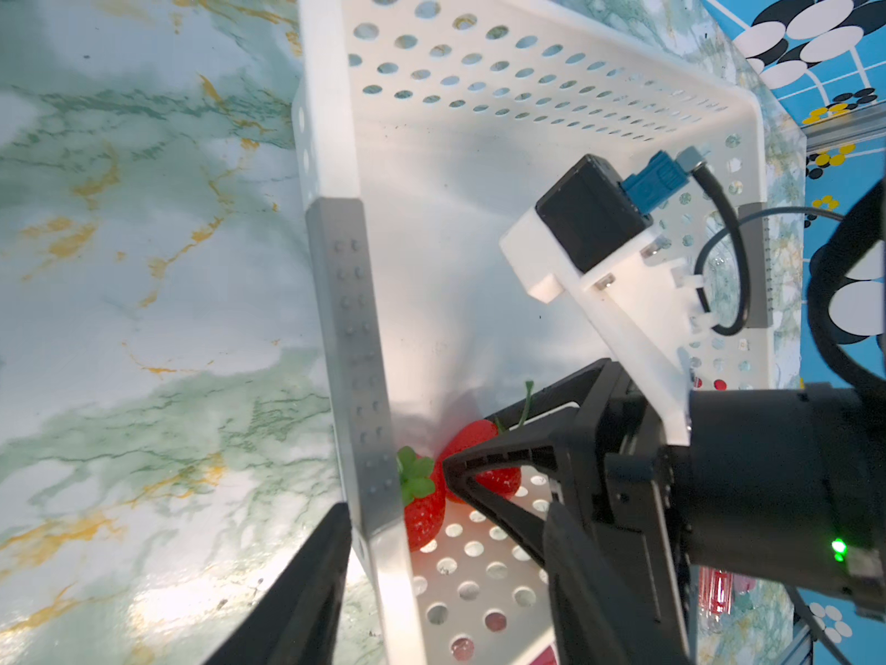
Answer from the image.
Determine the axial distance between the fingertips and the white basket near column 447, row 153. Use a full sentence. Ignoring sideways offset, the white basket near column 447, row 153 is ahead of the fingertips along the gripper's pointing direction by 15.9 cm.
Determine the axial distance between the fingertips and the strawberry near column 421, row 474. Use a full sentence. Ignoring sideways offset, the strawberry near column 421, row 474 is ahead of the fingertips along the gripper's pointing direction by 5.9 cm.
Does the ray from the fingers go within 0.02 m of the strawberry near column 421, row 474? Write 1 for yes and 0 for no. 0
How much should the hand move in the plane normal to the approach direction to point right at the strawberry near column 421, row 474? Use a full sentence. The alignment correction needed for the strawberry near column 421, row 474 in the gripper frame is 0.8 cm left and 5.1 cm down.
